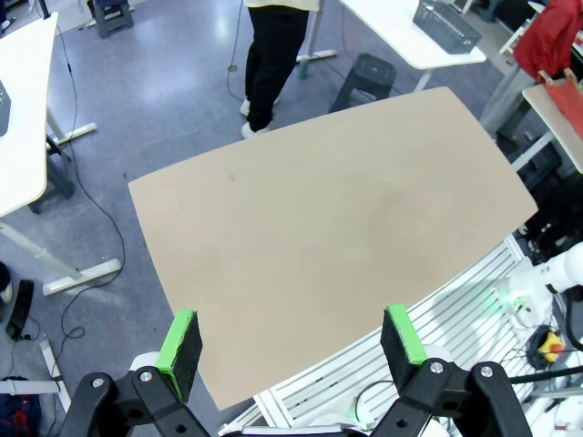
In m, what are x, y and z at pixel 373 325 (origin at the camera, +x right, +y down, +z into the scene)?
(0.195, 0.235, 0.725)

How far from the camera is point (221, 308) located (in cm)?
69.7

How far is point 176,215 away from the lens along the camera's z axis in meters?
0.770

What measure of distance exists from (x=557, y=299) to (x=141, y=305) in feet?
7.059

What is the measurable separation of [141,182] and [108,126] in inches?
58.53

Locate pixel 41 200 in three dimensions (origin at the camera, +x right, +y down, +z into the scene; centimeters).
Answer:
(-152.7, -14.4, 162.6)

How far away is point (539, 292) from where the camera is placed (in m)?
0.826

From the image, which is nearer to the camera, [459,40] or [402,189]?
[402,189]

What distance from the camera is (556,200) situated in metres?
1.588

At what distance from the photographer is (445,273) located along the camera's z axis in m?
0.803

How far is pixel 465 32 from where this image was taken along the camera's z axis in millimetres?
1246

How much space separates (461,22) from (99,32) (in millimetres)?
2847

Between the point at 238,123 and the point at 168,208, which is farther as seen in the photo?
the point at 238,123

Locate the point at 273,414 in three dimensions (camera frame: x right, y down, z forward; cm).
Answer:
(-4.0, 48.0, 73.7)

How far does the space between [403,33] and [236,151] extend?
3.376 ft

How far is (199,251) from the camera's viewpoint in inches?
29.19

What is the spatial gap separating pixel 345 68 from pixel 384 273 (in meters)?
2.142

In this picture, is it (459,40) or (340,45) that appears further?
(340,45)

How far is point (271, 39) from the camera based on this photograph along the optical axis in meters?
1.246

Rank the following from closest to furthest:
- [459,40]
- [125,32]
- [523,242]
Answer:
[459,40] → [523,242] → [125,32]

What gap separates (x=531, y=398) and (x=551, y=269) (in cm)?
46.4

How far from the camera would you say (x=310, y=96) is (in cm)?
222.9

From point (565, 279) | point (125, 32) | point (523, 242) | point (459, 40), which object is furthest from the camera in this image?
point (125, 32)
